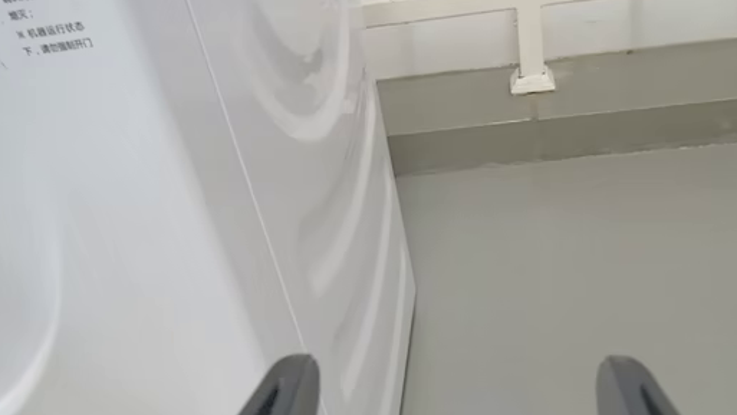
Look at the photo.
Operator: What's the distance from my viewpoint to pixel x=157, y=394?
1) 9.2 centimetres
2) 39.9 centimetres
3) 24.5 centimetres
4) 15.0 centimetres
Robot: 2)
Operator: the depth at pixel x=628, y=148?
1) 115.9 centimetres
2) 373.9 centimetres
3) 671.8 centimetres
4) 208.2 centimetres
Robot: 1)
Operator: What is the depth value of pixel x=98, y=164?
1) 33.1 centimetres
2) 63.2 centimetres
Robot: 1)
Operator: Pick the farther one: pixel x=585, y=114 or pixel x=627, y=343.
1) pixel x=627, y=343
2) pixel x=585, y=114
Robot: 2)
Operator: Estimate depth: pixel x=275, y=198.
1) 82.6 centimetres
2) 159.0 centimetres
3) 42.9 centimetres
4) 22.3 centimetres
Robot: 3)
